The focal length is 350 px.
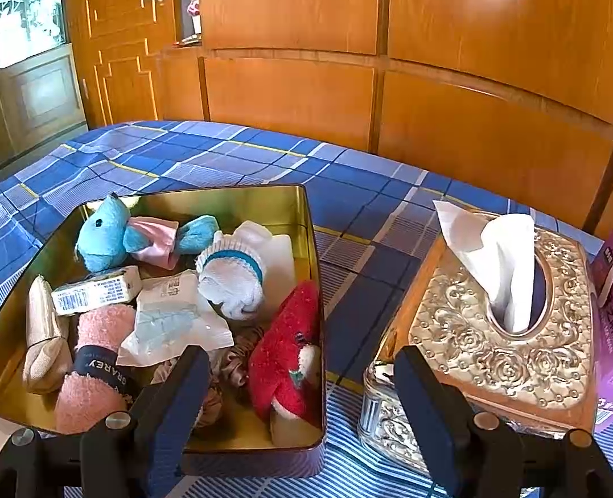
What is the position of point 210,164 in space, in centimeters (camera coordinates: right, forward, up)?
(-15.0, 52.4, 13.2)

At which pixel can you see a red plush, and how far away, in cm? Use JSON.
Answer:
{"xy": [288, 354], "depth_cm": 19.5}

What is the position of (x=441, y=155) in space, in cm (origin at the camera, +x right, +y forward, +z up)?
(20.8, 49.9, 14.5)

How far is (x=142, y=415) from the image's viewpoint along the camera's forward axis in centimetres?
7.6

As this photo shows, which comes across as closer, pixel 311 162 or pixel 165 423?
pixel 165 423

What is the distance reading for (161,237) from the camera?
1.063ft

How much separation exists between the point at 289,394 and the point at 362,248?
0.672 ft

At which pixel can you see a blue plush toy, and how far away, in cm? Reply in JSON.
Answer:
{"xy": [106, 234], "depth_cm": 29.9}

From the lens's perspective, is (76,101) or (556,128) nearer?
(556,128)

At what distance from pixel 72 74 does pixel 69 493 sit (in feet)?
12.36

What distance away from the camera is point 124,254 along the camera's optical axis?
1.025 ft

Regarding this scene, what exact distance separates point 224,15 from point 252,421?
66.5 cm

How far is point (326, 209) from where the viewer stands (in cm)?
41.4

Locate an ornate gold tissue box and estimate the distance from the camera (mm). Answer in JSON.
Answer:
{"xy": [490, 331], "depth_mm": 145}

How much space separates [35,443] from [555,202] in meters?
0.59

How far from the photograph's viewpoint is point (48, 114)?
2.52 m

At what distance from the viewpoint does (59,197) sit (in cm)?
46.9

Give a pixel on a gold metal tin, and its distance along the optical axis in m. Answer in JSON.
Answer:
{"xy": [308, 223], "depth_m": 0.305}

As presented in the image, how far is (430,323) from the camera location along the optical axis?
0.16 m

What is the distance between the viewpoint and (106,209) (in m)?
0.31
